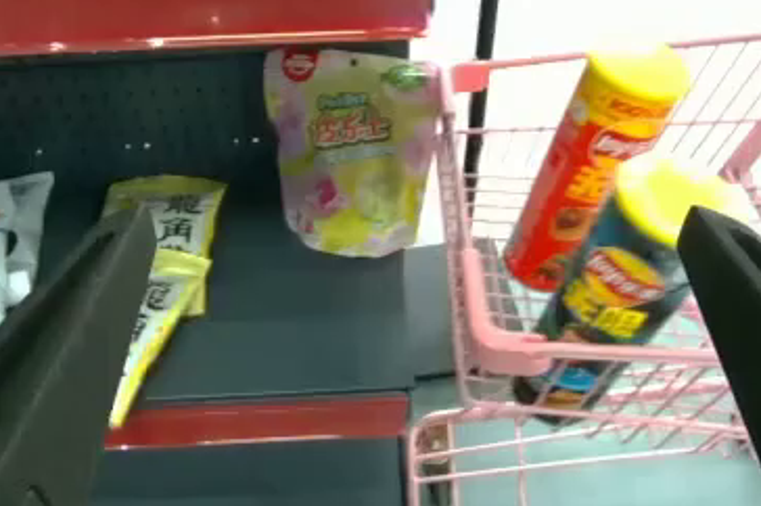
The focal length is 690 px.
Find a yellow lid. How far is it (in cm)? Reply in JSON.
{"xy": [663, 185], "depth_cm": 37.2}
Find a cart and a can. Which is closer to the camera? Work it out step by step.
Cart: at (515, 481), depth ≈ 112.1 cm
Can: at (630, 90), depth ≈ 44.8 cm
Depths: 44.8 < 112.1
Closer to the camera: can
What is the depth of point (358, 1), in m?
0.325
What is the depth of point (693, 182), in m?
0.373
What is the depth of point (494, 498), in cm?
110.3
